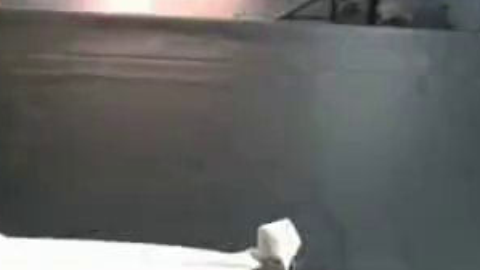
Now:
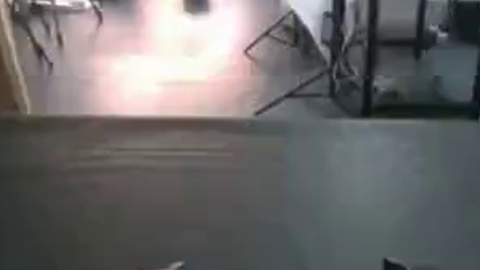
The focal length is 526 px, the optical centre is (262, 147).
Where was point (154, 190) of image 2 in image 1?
[129, 110]
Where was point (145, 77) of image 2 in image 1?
out of view
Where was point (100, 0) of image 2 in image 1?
out of view
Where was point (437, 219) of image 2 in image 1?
out of view
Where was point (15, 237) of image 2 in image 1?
out of view
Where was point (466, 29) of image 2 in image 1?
out of view
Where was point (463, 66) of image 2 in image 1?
out of view
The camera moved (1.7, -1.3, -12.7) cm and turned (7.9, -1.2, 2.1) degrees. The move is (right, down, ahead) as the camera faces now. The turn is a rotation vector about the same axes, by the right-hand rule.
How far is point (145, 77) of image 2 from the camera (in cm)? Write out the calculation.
In image 1: out of view, so can't triangulate
Depth by eye ≈ 314.2 cm
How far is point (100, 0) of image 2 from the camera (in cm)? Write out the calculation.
In image 1: out of view, so can't triangulate
Depth by eye ≈ 502.6 cm
